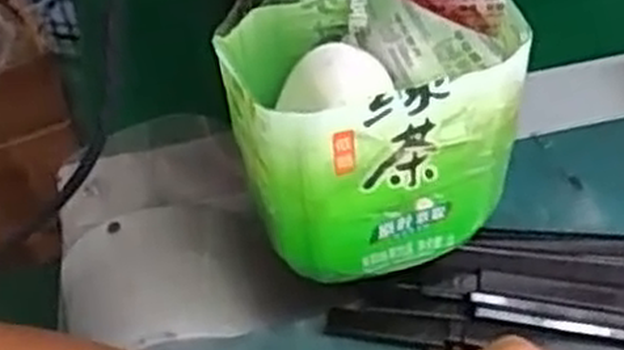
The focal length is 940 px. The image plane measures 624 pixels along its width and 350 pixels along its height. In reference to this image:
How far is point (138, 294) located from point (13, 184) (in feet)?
2.699

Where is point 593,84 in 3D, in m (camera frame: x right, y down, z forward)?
(0.149, -0.048, 0.498)

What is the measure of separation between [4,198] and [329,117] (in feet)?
3.175

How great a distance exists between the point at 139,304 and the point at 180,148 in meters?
0.087

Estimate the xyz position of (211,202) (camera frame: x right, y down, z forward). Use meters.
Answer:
(-0.049, 0.013, 0.461)

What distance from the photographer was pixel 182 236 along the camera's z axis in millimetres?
441

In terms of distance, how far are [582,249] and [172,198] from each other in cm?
19.3

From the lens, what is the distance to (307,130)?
0.318m

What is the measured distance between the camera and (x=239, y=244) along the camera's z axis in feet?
1.543

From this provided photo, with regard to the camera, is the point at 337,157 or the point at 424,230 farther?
the point at 424,230

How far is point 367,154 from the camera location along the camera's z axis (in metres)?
0.330

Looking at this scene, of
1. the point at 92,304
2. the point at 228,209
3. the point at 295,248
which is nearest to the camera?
the point at 295,248

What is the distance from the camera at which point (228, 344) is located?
1.337 feet

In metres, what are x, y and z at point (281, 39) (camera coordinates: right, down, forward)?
(-0.012, -0.055, 0.379)

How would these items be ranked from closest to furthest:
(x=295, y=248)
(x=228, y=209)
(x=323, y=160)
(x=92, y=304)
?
1. (x=323, y=160)
2. (x=295, y=248)
3. (x=92, y=304)
4. (x=228, y=209)

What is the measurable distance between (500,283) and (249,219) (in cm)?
13.3

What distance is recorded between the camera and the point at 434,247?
0.375 metres

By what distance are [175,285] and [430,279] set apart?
0.374 feet

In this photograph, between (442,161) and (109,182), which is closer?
(442,161)

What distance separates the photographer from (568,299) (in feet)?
1.346

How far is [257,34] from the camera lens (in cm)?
37.1

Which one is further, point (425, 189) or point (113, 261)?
point (113, 261)

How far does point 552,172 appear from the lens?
468 millimetres
